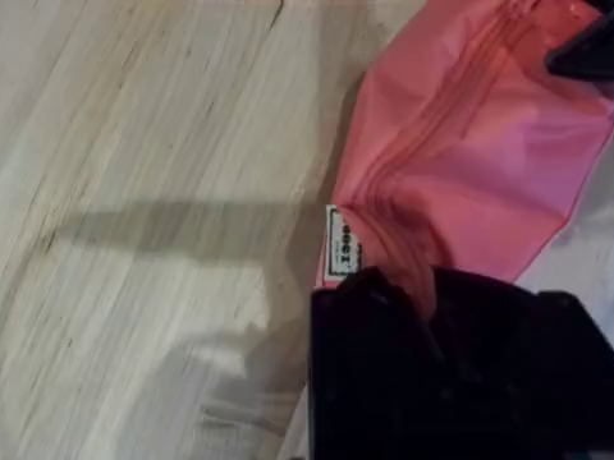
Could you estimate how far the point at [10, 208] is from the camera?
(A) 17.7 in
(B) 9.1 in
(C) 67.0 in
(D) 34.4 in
B
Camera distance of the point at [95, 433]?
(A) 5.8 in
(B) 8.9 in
B
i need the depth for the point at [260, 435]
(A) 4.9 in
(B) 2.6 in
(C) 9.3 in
C
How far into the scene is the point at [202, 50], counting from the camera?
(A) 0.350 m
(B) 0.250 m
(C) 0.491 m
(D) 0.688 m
B
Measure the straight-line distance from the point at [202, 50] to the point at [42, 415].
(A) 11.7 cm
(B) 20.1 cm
B
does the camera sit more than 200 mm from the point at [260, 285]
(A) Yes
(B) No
A
